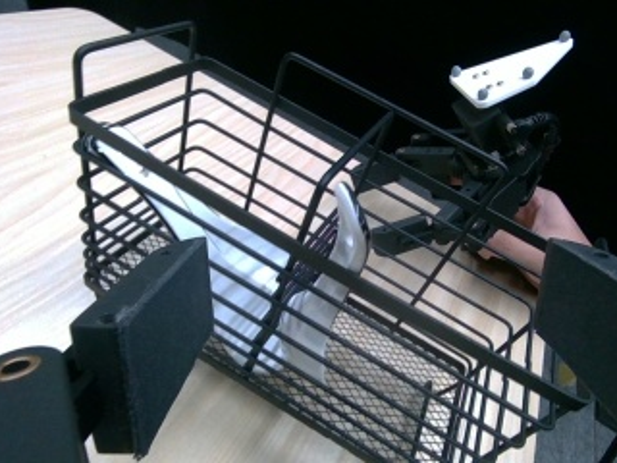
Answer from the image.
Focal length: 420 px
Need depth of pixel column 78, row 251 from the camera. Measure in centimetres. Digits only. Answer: 26
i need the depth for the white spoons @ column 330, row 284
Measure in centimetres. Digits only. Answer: 14
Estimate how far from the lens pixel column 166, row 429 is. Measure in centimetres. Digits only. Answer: 21
